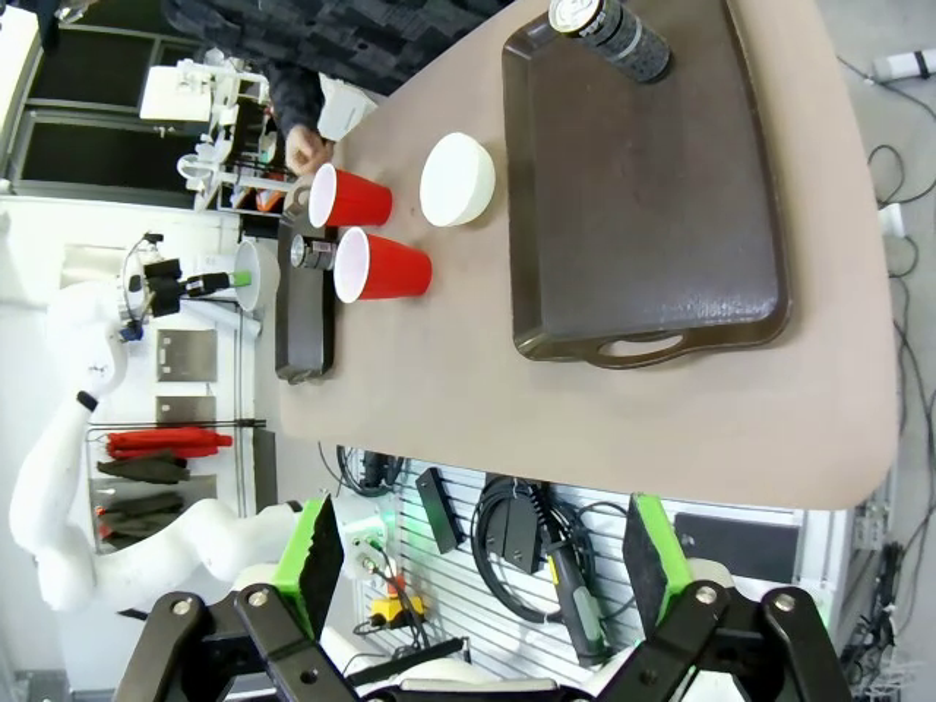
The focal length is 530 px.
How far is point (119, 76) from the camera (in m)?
3.025
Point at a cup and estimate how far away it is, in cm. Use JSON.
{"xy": [375, 266], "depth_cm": 64.0}
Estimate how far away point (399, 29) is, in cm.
73.1
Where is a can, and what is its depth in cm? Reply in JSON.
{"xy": [603, 25], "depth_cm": 34.6}
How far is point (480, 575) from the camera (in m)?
0.818
